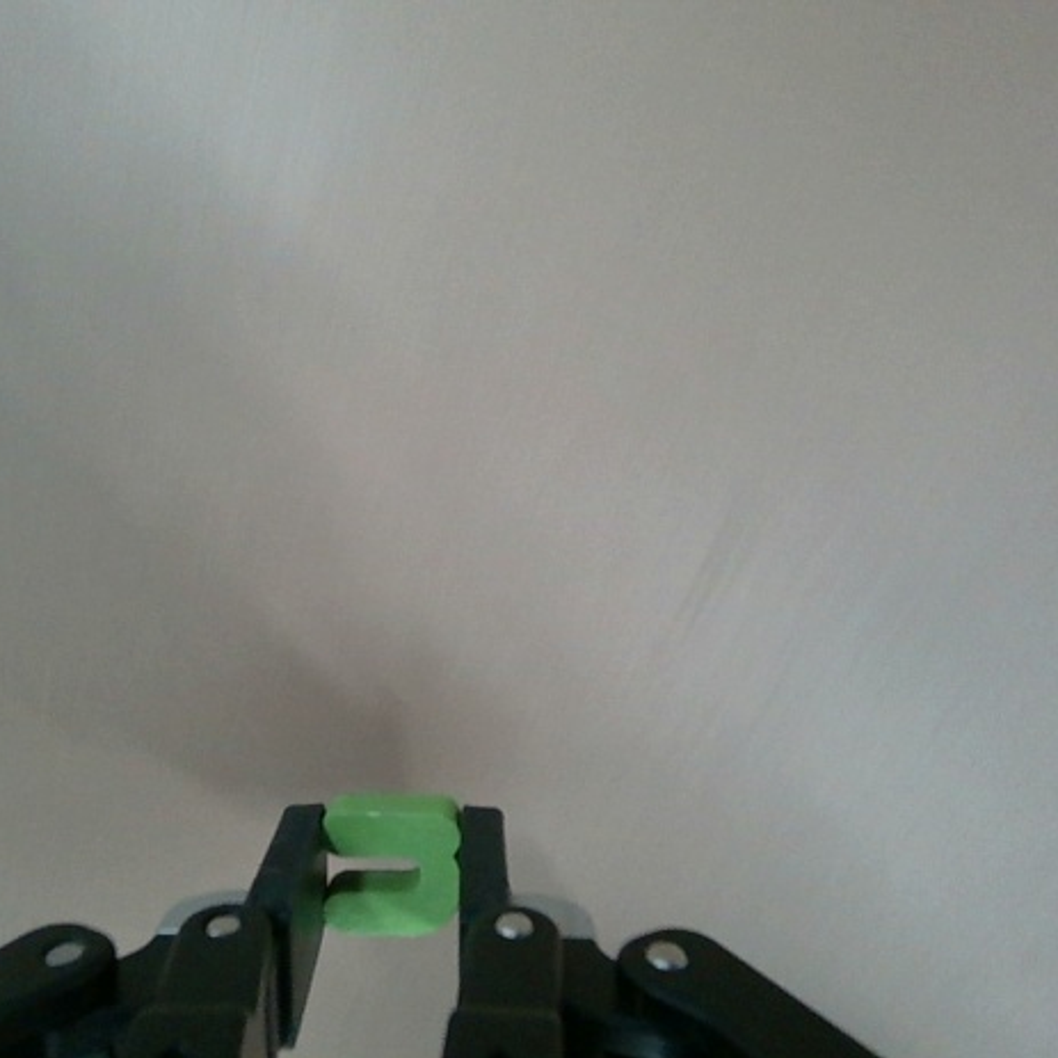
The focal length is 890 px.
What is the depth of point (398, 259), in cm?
17.6
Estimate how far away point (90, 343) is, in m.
0.18
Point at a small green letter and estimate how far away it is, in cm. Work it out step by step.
Pixel: (396, 828)
Endpoints: (391, 796), (391, 935)
Size in pixels = 935 - 796 = 139 px
True size ≈ 2.4 cm
Depth = focal length * true size / size in pixels = 890 * 2.4 / 139 = 15.4 cm
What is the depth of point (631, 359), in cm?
17.7
